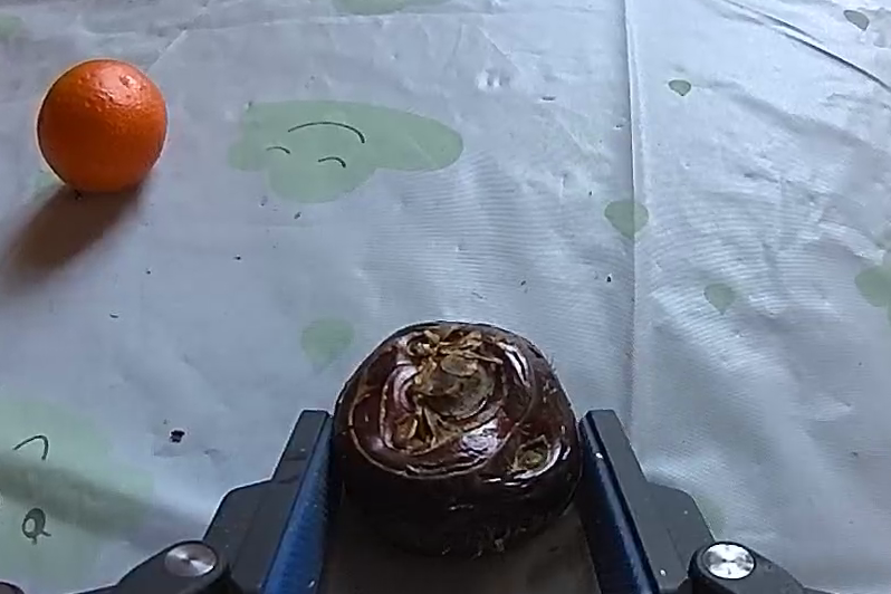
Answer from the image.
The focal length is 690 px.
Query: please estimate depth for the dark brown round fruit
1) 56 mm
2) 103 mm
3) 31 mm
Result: 2)
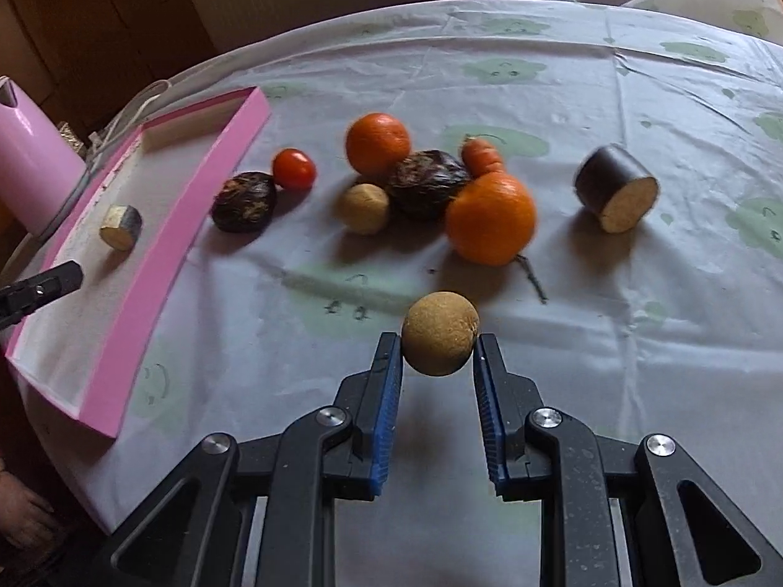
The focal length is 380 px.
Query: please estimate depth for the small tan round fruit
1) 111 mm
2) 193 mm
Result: 1)
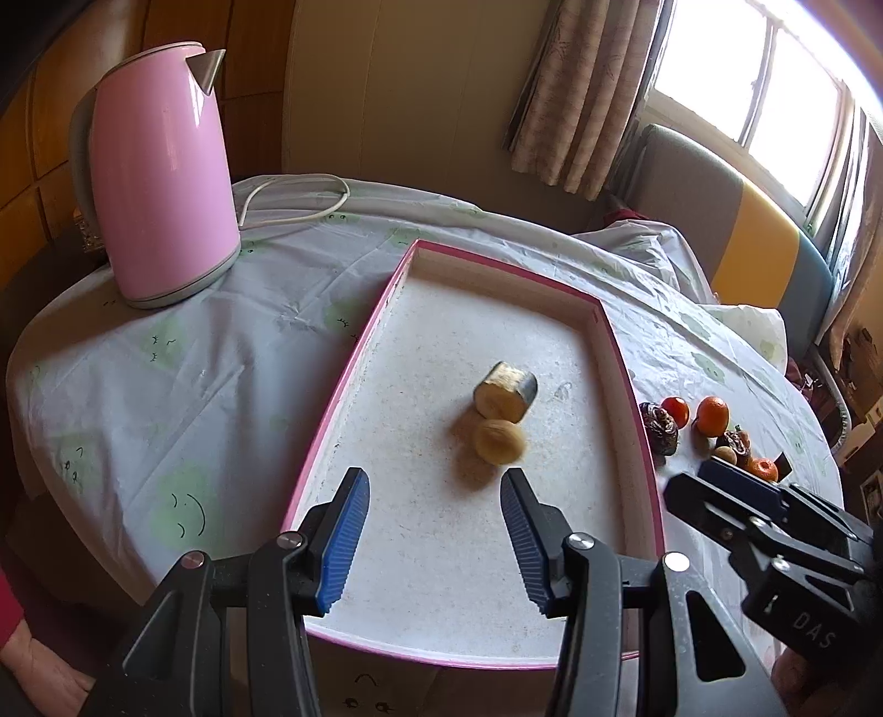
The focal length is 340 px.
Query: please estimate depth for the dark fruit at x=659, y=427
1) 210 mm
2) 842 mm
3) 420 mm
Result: 1)
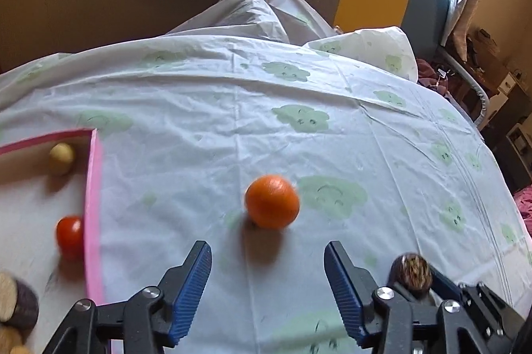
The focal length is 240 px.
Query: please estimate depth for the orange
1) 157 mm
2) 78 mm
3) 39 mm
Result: 1)
